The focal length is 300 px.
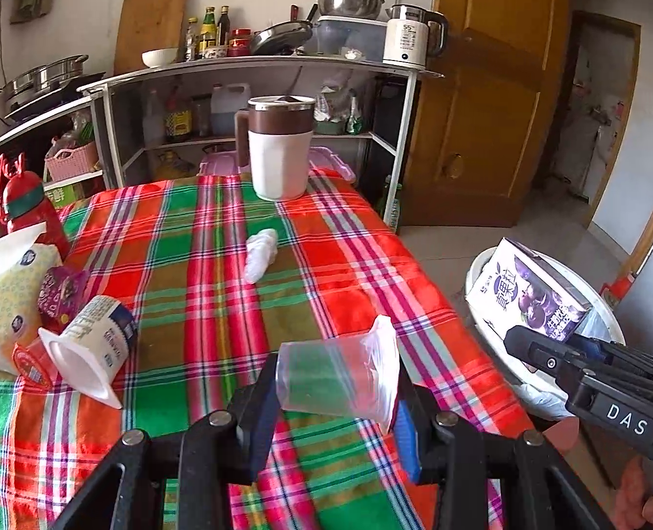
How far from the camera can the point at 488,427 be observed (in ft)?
0.552

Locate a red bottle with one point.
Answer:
(28,206)

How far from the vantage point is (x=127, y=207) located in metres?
0.361

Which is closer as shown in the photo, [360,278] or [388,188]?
[360,278]

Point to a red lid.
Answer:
(30, 364)

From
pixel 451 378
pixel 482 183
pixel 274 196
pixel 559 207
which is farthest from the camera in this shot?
pixel 559 207

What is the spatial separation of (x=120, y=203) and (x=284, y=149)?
257 mm

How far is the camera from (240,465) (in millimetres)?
60

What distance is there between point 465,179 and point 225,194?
1213mm

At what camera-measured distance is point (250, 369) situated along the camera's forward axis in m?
0.200

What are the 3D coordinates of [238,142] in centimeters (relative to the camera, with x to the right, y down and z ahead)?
(-13.0, -18.2, 40.6)

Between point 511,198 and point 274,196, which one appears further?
point 511,198

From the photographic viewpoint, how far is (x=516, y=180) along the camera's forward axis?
1.314 meters

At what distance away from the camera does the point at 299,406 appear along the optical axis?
11.2 cm

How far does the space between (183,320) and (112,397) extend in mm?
90

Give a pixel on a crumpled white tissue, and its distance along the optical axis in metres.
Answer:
(260, 251), 0.264 metres

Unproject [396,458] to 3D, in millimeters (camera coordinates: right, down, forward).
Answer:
(43, 118, 153)

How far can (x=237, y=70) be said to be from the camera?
101.7cm

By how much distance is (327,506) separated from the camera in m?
0.128

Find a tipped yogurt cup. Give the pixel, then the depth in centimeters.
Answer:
(91, 346), 14.4 centimeters

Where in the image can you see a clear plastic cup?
(336, 375)

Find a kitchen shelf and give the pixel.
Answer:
[258, 70]

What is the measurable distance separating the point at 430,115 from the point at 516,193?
0.717 metres
